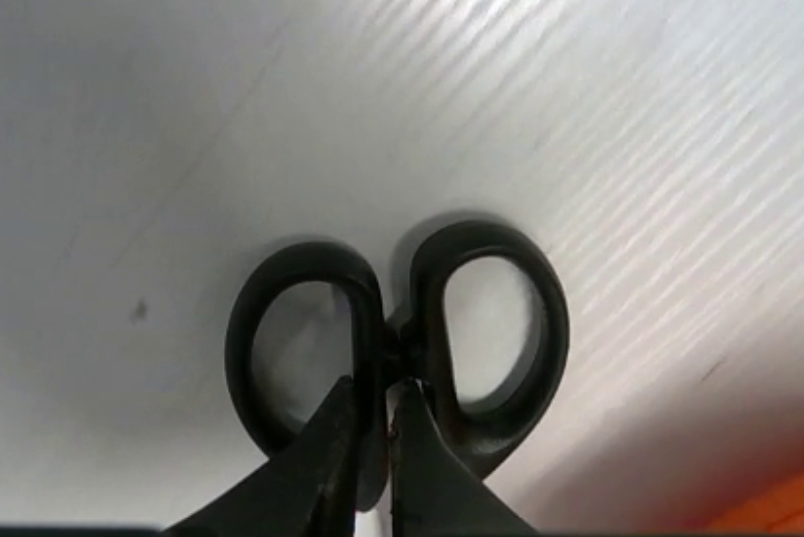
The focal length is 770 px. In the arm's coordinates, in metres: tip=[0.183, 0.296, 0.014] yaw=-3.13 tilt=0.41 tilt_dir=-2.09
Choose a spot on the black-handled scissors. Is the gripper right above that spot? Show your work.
Black-handled scissors: pixel (412, 352)
Going straight down, the gripper lands at: (374, 384)
Offset right in the image ≈ 0.006 m
Offset up in the image ≈ 0.010 m
Image right, in the arm's axes = (cos(yaw), sin(yaw)) = (cos(-3.13), sin(-3.13)) = (-1.000, -0.012)
Image up, in the arm's axes = (-sin(yaw), cos(yaw)) = (0.012, -1.000)
Move = offset right × image right + offset up × image up = 0.006 × (-1.000, -0.012) + 0.010 × (0.012, -1.000) = (-0.006, -0.010) m
Goal = tip + move = (0.183, 0.296) + (-0.006, -0.010) = (0.177, 0.286) m
Distance to move = √((-0.006)² + (-0.010)²) = 0.012 m
Lined up (within 0.02 m)? 0.012 < 0.02, so yes
